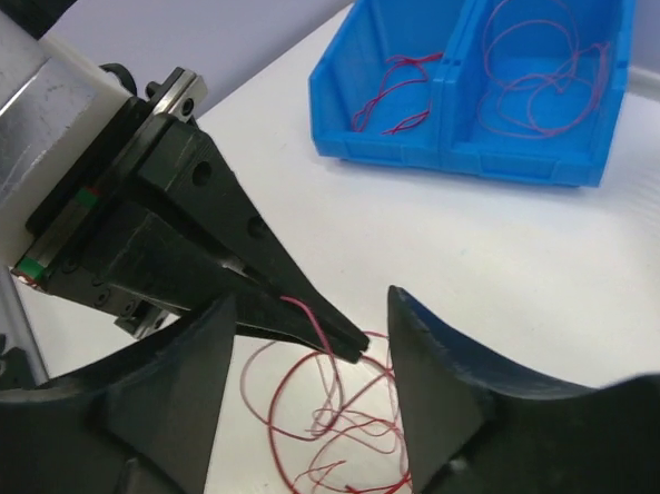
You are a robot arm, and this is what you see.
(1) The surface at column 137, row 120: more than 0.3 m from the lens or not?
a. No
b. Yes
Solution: a
